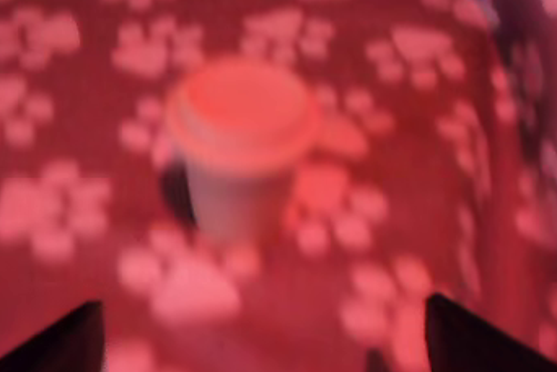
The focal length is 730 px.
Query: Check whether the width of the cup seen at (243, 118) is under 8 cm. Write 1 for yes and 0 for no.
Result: 1
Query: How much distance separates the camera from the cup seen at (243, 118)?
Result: about 16.5 cm
